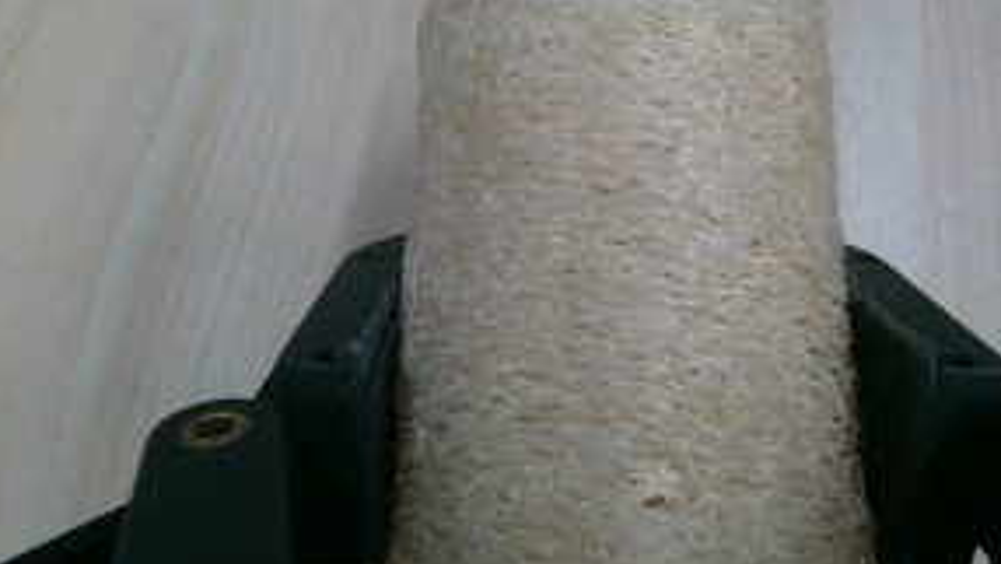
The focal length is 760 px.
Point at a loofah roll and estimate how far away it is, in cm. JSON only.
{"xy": [635, 516], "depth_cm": 5.3}
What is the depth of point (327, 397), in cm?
6.6
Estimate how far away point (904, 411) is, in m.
0.067
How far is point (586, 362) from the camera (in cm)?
5.7
